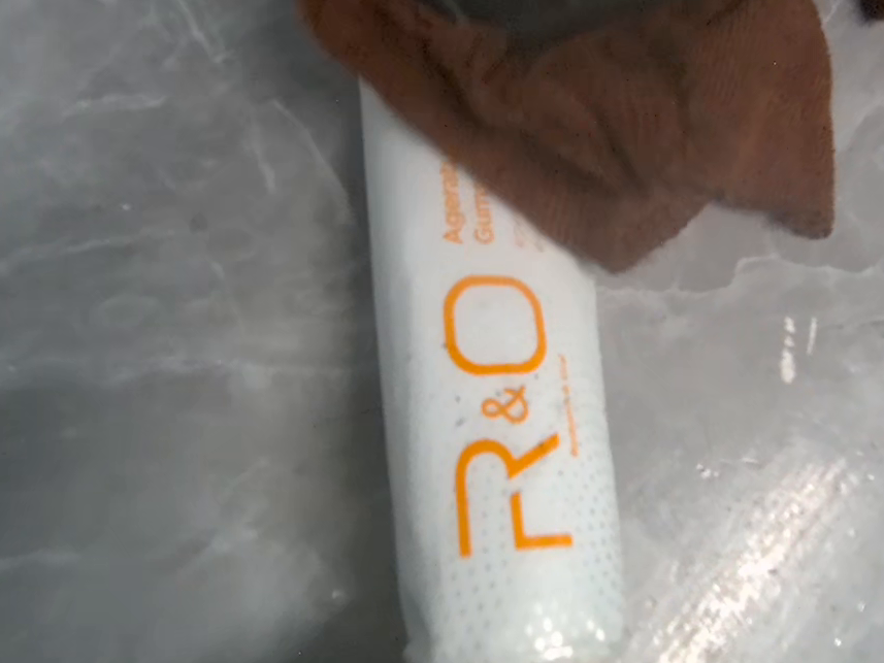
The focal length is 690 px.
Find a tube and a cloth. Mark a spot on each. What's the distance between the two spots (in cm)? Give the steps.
Tube: at (499, 458), depth ~ 9.5 cm
Cloth: at (670, 114), depth ~ 11.3 cm
Offset in the image plane ~ 5.6 cm
Depth offset = 11.3 - 9.5 = 1.8 cm
Distance = sqrt(offset in the image plane**2 + depth offset**2) = sqrt(5.6**2 + 1.8**2) = 5.9 cm
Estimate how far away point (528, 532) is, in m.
0.092
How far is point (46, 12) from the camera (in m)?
0.125
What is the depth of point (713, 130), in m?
0.117
